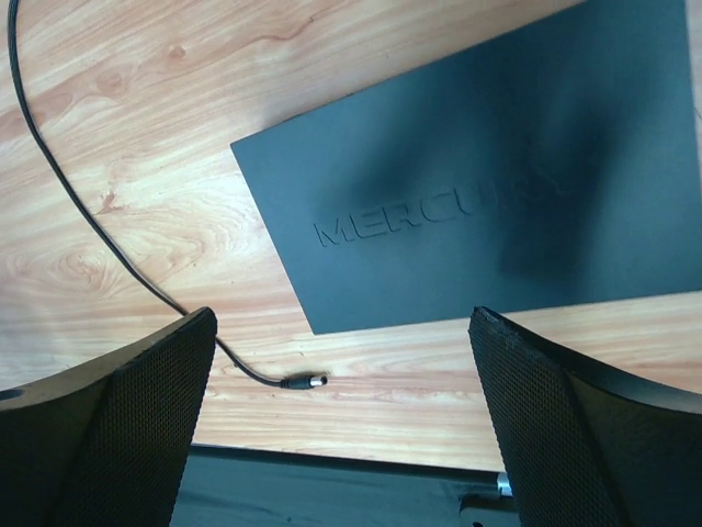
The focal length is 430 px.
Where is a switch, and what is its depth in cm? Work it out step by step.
Pixel: (494, 187)
Edges: (250, 190), (694, 140)
Apparent size = sqrt((694 - 250)**2 + (190 - 140)**2) = 447 px
Physical size ~ 15.9 cm
Depth = focal length * physical size / apparent size = 430 * 15.9 / 447 = 15.3 cm
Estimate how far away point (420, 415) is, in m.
0.246
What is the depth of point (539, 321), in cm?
19.3
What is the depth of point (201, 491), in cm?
37.7
